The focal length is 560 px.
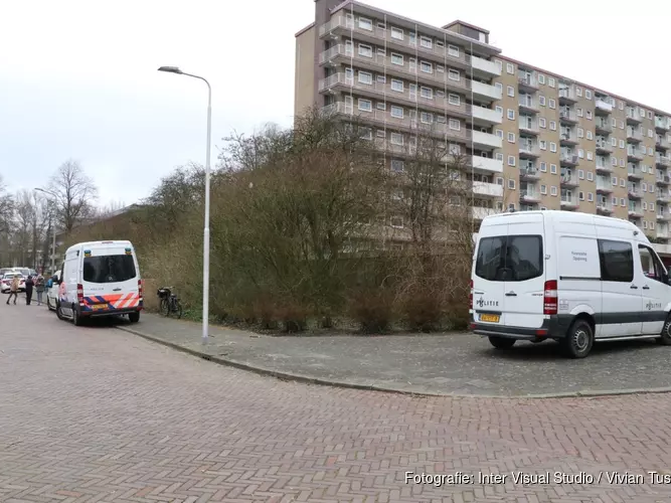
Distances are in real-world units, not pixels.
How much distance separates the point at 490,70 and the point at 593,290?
56131 millimetres

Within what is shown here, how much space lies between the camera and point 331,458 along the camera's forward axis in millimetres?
5074

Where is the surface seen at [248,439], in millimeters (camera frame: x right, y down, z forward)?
(-873, 1893, 5698)

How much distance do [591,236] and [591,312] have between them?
139 centimetres

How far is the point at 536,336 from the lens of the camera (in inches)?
391

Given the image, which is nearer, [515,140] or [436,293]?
[436,293]

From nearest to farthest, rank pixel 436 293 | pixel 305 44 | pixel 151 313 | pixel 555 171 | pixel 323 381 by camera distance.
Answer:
pixel 323 381 → pixel 436 293 → pixel 151 313 → pixel 305 44 → pixel 555 171

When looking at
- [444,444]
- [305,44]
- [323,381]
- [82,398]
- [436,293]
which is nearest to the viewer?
[444,444]

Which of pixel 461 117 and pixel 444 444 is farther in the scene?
pixel 461 117

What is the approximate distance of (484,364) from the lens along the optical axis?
10.2 m

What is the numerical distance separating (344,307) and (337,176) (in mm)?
3734

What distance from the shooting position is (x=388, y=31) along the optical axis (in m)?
54.5

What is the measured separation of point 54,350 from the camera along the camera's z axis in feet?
41.7

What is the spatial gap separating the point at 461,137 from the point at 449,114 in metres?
2.74

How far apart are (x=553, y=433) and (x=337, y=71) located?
50561 mm

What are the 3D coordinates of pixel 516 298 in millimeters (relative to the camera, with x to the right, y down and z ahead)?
(3293, 850, 10257)

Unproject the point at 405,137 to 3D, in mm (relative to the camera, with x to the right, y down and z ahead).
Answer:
(3529, -5721, 28272)

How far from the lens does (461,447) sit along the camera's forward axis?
5469 millimetres

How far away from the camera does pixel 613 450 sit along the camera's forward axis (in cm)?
531

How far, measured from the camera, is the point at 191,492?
4.23 m

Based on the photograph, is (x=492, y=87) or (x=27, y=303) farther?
(x=492, y=87)

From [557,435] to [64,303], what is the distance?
62.2 ft

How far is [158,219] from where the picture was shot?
38314 millimetres
